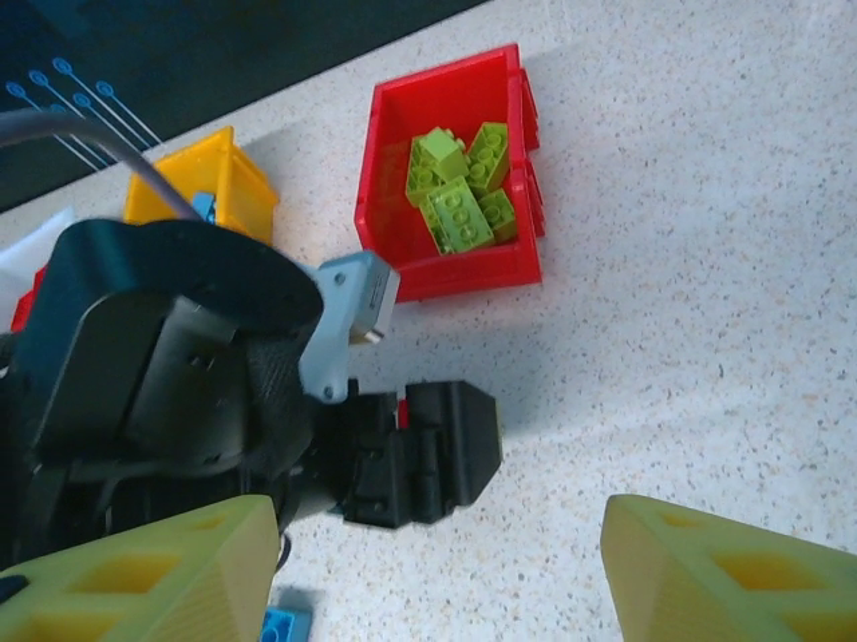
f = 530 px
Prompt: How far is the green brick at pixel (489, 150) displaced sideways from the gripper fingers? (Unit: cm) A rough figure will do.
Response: right: 4 centimetres

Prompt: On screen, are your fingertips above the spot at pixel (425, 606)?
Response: yes

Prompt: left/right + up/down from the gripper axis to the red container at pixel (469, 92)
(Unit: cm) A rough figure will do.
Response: right: 3 centimetres, then up: 6 centimetres

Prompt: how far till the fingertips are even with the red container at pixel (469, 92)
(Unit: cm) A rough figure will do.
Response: 39 centimetres

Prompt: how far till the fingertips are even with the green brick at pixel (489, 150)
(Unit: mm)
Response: 371 millimetres

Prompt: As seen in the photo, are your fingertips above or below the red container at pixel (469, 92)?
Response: below

